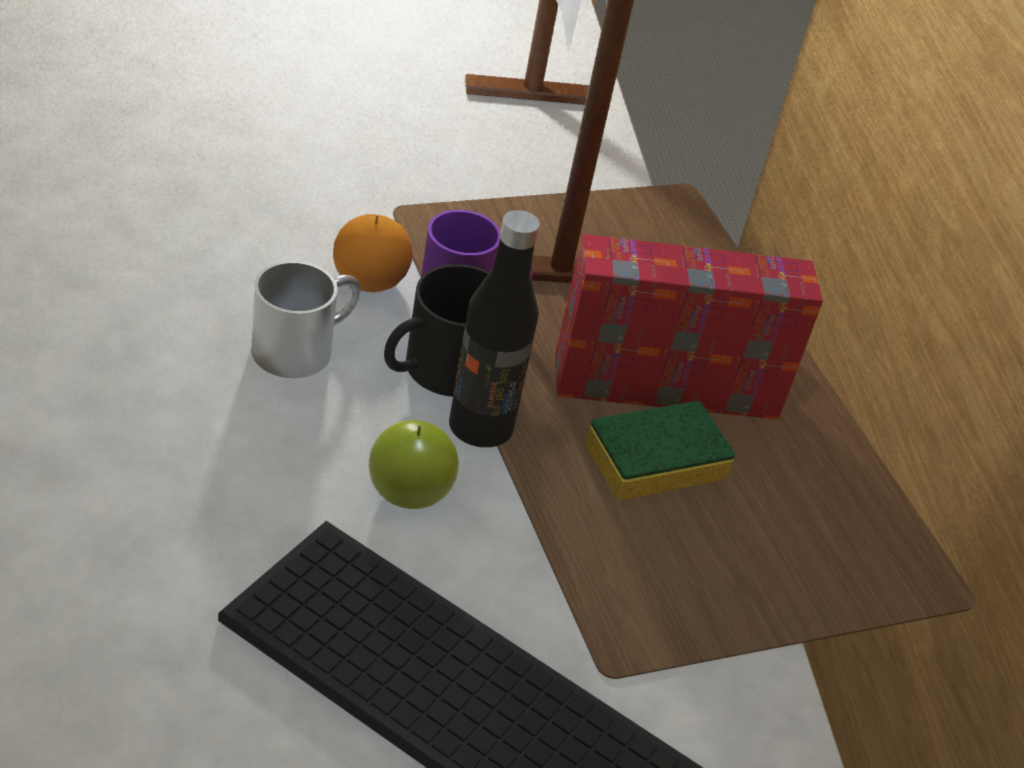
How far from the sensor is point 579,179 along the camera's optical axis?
58.77 inches

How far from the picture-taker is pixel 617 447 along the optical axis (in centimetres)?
136.2

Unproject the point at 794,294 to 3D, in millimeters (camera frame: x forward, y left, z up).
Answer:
(1373, -251, 80)

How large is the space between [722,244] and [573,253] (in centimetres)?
20.1

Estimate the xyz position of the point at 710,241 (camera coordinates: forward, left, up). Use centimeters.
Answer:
(167.0, -21.5, 15.4)

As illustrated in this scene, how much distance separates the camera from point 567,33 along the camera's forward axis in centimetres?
152.1

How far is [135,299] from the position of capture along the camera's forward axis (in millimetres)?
1461

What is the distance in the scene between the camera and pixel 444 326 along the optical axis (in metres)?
1.37

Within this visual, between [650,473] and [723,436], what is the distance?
8.9 centimetres

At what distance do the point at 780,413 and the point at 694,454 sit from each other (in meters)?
0.14

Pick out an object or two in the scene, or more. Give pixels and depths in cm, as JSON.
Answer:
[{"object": "bottle", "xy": [497, 340], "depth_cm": 129.8}, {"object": "box", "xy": [685, 326], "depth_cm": 139.1}]

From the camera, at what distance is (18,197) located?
1.55 m

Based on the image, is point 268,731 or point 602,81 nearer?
point 268,731

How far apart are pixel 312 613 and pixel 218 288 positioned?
41.9cm

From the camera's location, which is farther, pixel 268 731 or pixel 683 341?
pixel 683 341

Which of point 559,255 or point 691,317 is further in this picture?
point 559,255

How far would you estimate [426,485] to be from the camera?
4.187ft

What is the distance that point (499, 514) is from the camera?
133.0 cm
